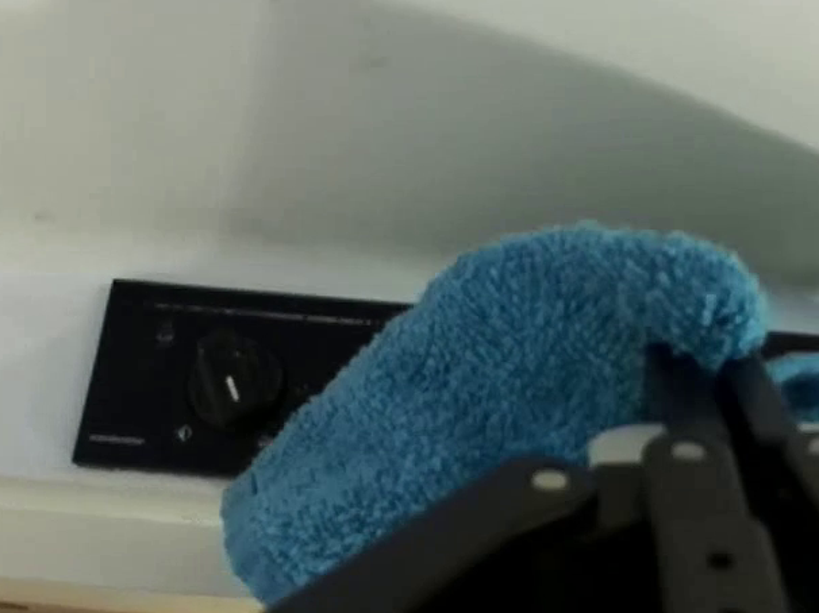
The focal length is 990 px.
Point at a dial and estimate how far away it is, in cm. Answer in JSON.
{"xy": [235, 369], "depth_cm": 25.9}
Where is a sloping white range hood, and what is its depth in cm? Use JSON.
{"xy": [279, 42], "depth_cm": 23.1}
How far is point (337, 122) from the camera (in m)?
0.245
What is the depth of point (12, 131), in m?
0.255
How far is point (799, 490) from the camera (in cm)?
12.0
